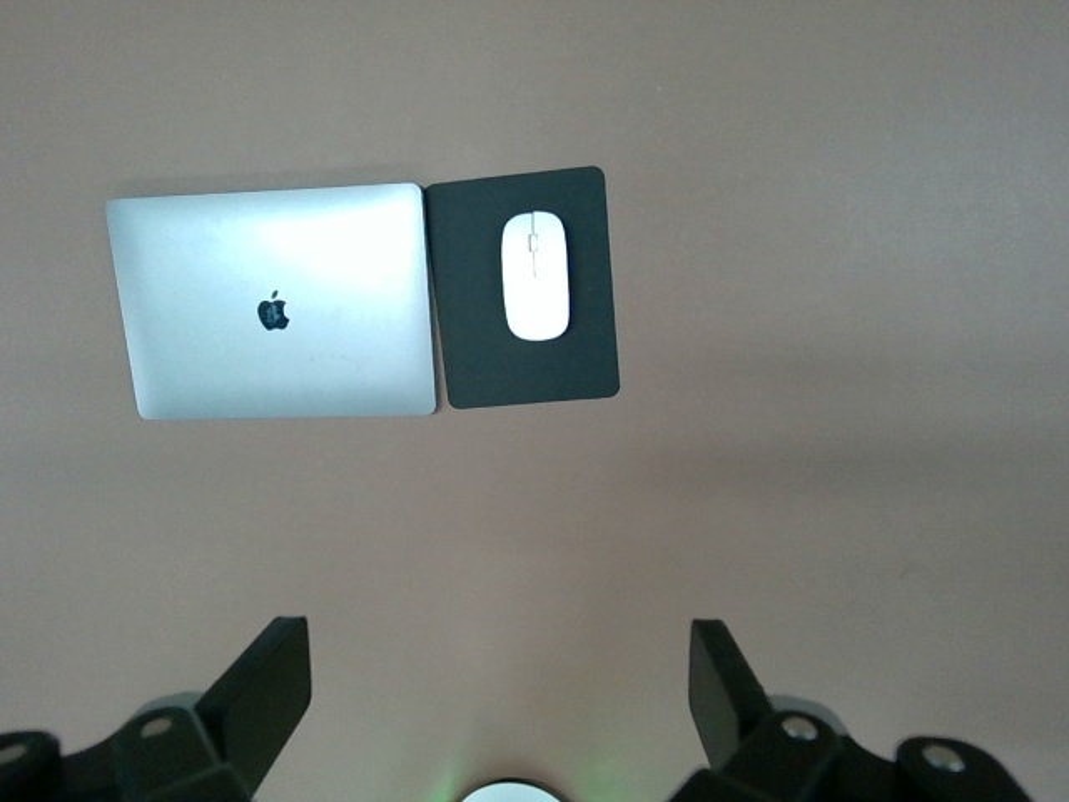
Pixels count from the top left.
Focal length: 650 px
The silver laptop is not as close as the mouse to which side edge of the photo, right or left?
Right.
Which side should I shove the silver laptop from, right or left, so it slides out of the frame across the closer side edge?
Right.
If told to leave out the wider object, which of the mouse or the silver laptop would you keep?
The mouse.
